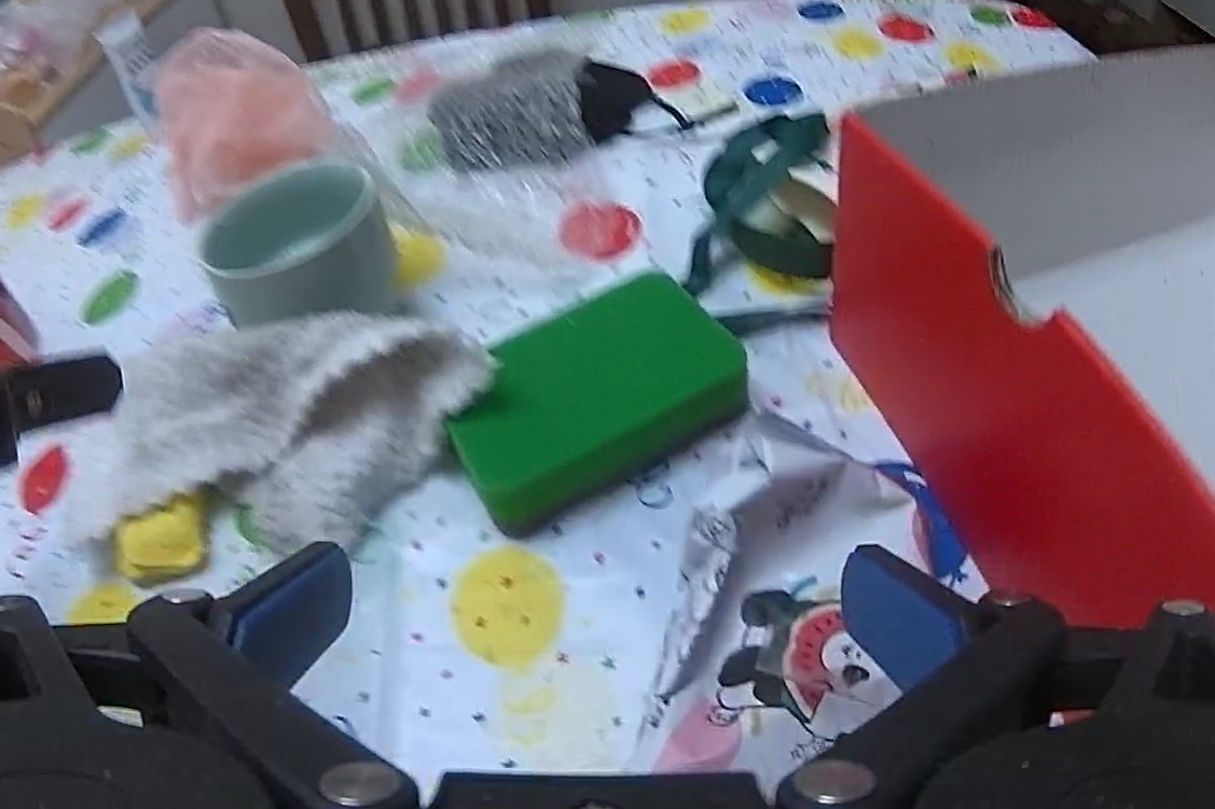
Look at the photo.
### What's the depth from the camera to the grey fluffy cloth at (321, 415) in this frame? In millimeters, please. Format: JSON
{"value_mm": 292}

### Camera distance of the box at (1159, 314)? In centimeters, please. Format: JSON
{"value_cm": 30.0}

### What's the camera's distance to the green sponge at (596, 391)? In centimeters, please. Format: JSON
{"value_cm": 28.0}

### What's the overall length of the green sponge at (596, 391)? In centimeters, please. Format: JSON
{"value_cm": 10.4}

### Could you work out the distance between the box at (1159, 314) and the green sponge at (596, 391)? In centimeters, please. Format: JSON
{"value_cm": 25.6}

